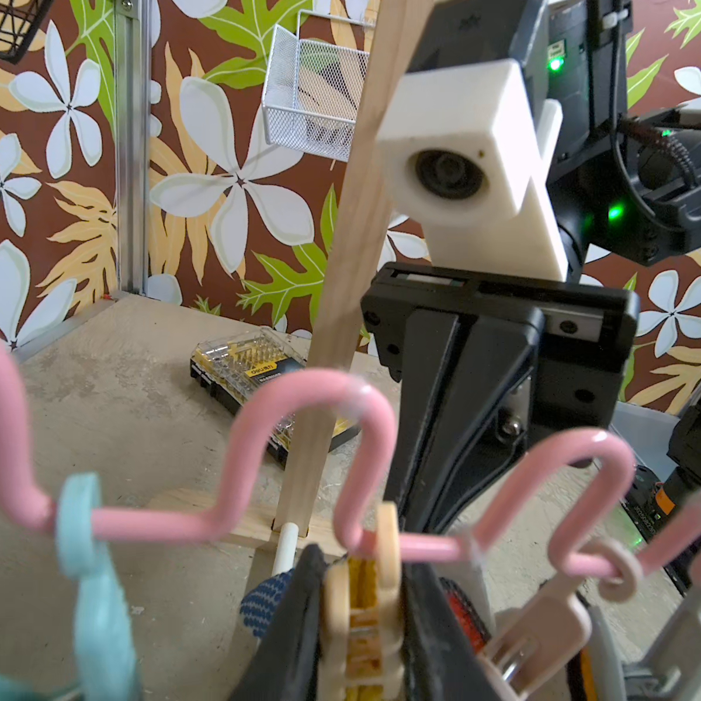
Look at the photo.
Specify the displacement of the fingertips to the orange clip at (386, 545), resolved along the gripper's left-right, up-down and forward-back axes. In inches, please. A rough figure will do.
right by 0, up by 1 and back by 0
